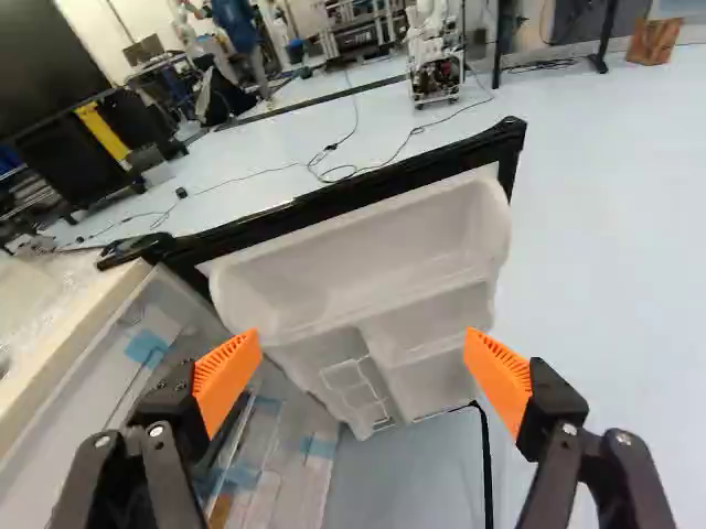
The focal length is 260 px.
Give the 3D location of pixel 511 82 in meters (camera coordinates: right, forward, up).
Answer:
(1.391, 2.450, 1.844)

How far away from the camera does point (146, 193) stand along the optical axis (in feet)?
9.772

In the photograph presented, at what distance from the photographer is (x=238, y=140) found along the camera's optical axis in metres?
3.357

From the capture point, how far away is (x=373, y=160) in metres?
2.099

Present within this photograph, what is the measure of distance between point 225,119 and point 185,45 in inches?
61.09

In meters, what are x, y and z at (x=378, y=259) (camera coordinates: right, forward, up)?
(0.020, 0.370, 0.023)

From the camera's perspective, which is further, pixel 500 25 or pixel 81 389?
pixel 500 25

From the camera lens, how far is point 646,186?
1.235 meters

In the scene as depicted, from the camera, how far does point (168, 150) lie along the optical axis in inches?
134.84

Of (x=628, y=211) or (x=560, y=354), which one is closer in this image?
(x=560, y=354)

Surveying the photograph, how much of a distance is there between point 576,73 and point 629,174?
1.661m

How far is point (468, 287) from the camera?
39.0 cm

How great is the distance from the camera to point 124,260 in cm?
30.6

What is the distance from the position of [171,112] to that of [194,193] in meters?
3.052

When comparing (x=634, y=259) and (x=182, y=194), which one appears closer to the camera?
(x=634, y=259)

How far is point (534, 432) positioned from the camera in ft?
0.362

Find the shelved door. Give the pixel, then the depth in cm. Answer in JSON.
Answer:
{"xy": [353, 266], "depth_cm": 36.9}

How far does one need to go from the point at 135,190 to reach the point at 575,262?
13.602 feet
